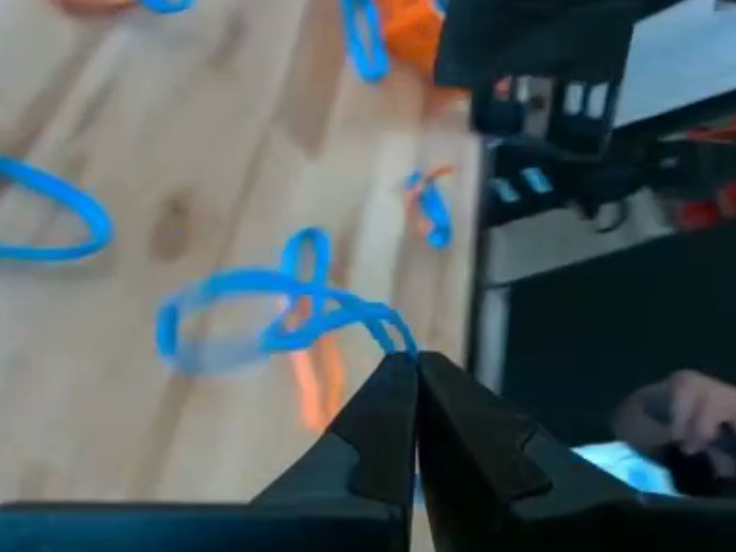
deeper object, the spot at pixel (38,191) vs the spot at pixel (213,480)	The spot at pixel (213,480)
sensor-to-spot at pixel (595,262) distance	91.2 in
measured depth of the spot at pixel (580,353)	83.5 in
